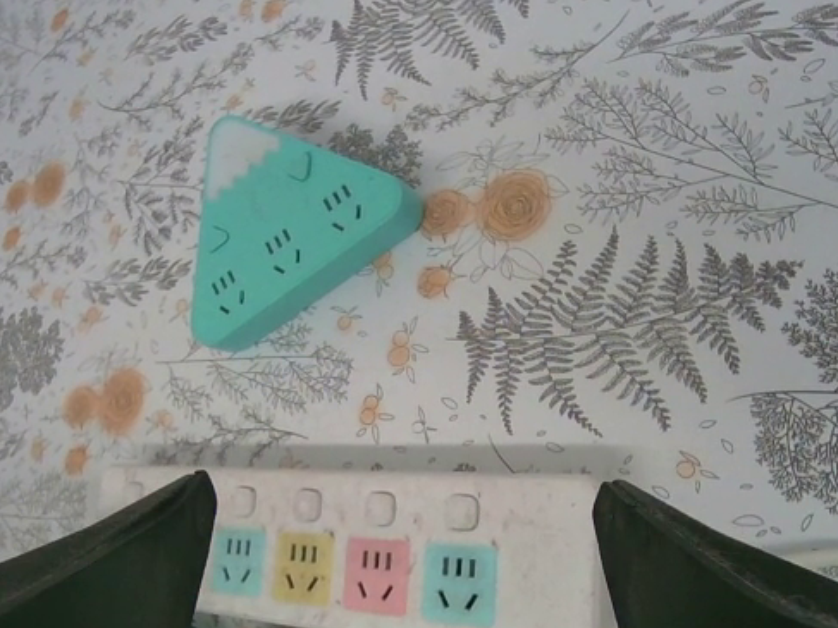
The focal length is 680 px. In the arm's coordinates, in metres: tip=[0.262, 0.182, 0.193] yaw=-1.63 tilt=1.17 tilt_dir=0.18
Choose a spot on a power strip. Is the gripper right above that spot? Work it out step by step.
Power strip: at (527, 513)
Where the gripper would land: (578, 530)
Gap right in the image ≈ -0.021 m
Gap up in the image ≈ 0.008 m
Image right, in the arm's axes = (cos(yaw), sin(yaw)) = (cos(-1.63), sin(-1.63)) = (-0.059, -0.998)
Image up, in the arm's axes = (-sin(yaw), cos(yaw)) = (0.998, -0.059)
Move = gap right × image right + gap up × image up = -0.021 × (-0.059, -0.998) + 0.008 × (0.998, -0.059) = (0.009, 0.020) m
Target = tip + move = (0.262, 0.182) + (0.009, 0.020) = (0.271, 0.202) m
Length of the move = √(0.009² + 0.020²) = 0.022 m
Lined up (within 0.02 m)? 0.022 ≥ 0.02, so no
